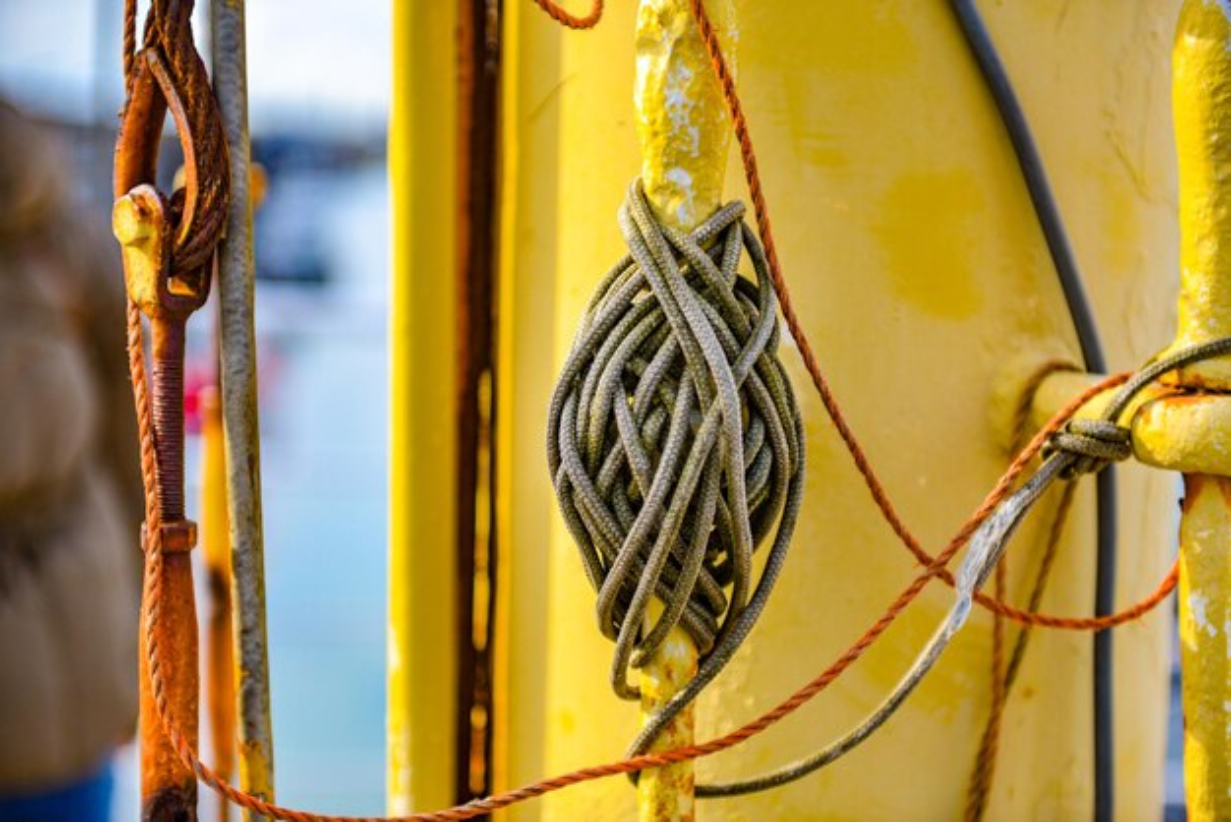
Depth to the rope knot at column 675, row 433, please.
3.7 feet

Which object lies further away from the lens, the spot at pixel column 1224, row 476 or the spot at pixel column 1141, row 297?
the spot at pixel column 1141, row 297

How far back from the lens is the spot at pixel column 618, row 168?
4.7 feet

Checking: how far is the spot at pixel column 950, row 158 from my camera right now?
4.8 feet

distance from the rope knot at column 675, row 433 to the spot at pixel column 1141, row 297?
1.9 feet

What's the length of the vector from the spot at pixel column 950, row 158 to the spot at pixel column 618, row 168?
0.8 feet

